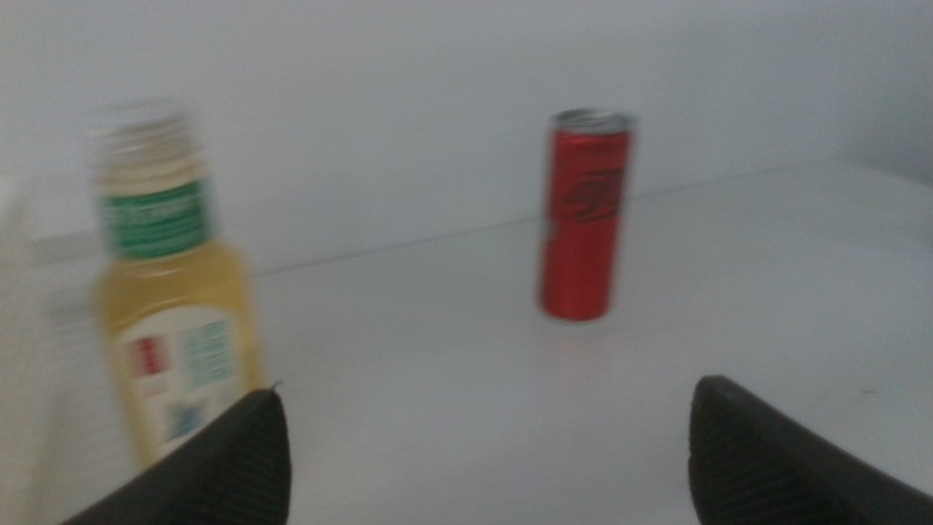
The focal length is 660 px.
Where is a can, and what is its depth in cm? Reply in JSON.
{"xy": [585, 215], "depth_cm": 43.9}
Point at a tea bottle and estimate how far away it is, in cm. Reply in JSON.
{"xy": [166, 285], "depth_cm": 27.3}
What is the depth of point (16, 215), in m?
0.361
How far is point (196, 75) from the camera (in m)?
0.495
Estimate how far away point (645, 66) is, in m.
0.645
